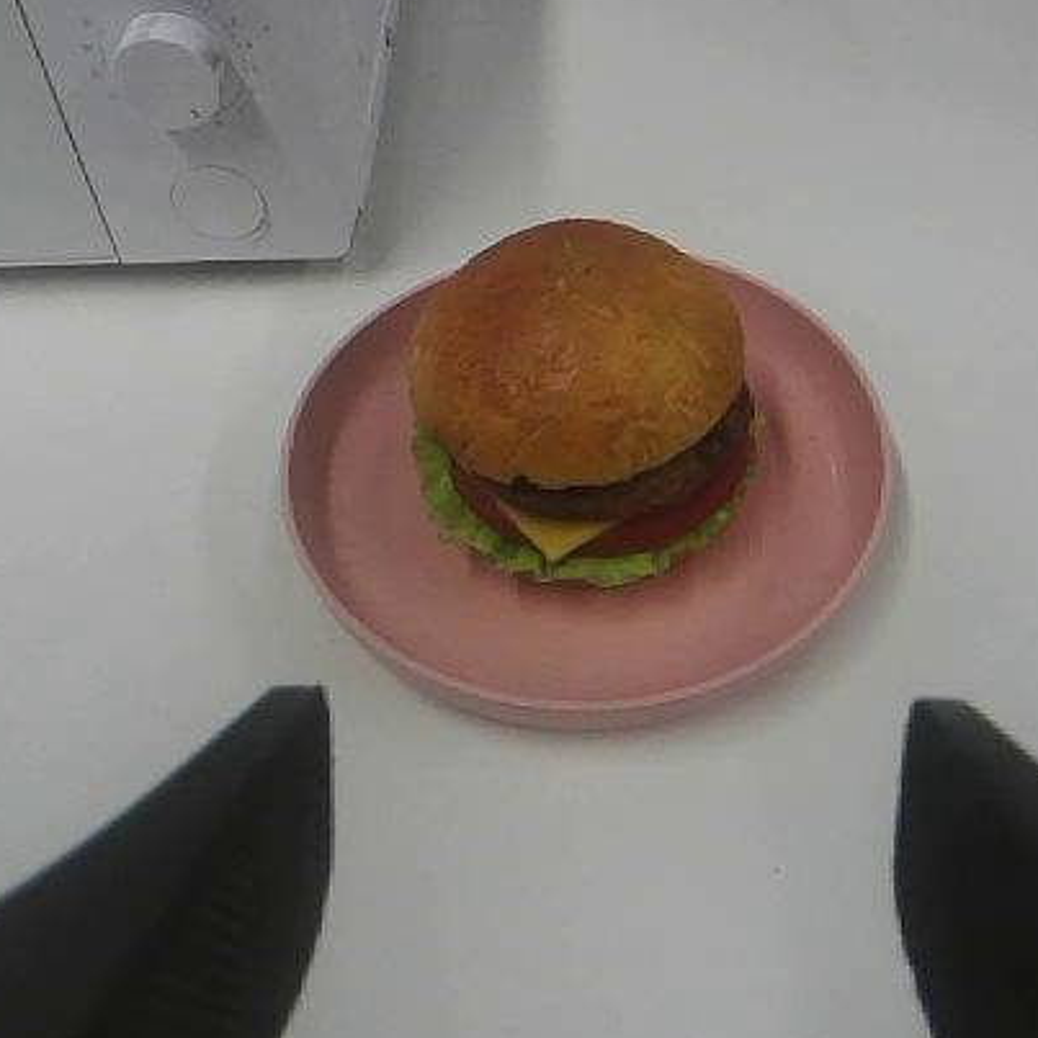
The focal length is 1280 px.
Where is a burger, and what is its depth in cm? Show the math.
Pixel: (578, 392)
Endpoints: (580, 220), (580, 580)
Apparent size = 580 - 220 = 360 px
Physical size: about 11.2 cm
Distance = focal length * physical size / apparent size = 1280 * 11.2 / 360 = 39.8 cm
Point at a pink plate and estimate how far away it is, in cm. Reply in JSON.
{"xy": [817, 534], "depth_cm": 43.4}
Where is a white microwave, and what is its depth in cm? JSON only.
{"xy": [86, 57], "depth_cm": 45.0}
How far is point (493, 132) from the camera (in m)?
0.60
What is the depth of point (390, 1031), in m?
0.33
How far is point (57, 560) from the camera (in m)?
0.44
